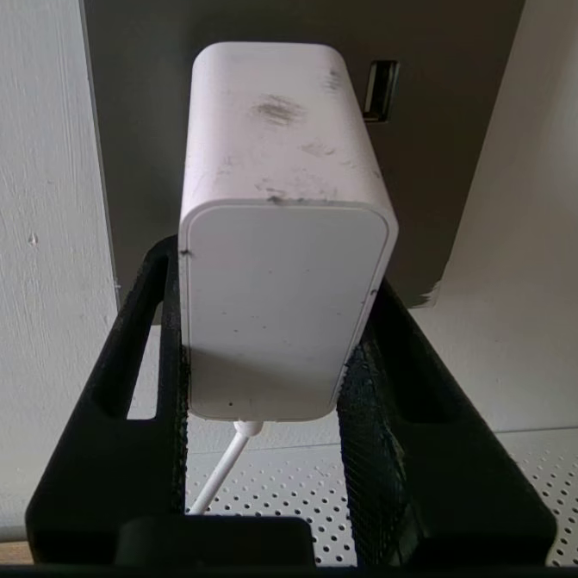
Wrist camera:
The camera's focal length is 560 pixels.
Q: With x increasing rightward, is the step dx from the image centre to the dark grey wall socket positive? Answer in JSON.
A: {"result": "yes"}
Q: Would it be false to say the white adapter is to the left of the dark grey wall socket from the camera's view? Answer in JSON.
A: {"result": "no"}
